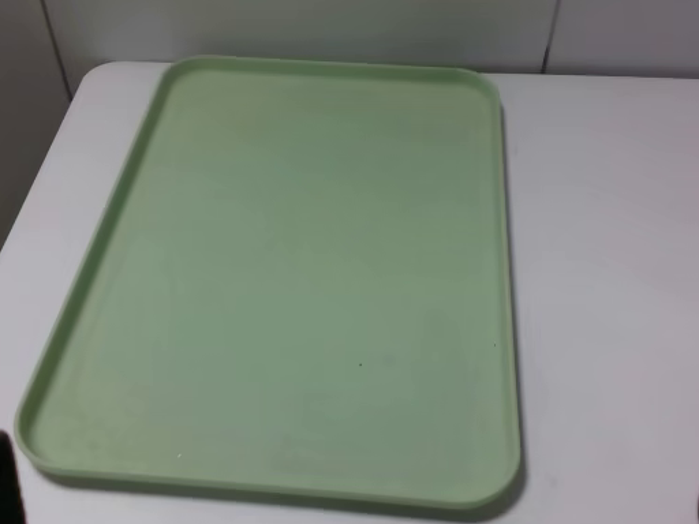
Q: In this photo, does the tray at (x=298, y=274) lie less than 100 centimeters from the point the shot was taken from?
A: Yes.
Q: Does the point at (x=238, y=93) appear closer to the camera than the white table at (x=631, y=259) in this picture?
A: No.
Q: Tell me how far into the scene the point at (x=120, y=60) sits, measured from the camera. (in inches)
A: 26.7 inches.
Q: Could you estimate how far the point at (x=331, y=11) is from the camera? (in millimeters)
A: 642 millimeters.
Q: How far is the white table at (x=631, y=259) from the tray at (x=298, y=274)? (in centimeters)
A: 21.6 centimeters.
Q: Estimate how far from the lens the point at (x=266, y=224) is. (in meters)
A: 0.560 meters.
